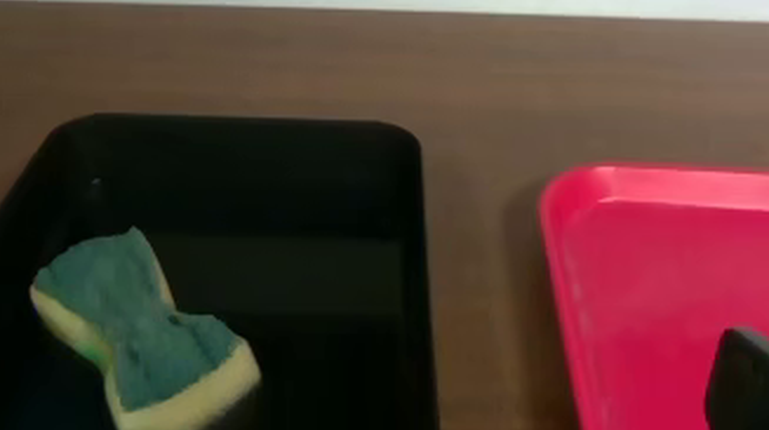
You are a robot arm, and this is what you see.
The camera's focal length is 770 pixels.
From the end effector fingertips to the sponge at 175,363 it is 194mm.
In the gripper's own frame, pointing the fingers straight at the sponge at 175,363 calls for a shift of 58mm left and 129mm down.
